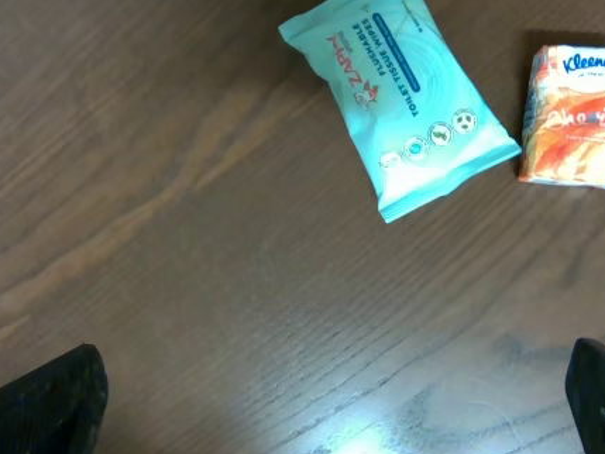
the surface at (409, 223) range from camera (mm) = 273
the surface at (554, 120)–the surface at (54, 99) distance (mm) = 309
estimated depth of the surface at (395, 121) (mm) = 247
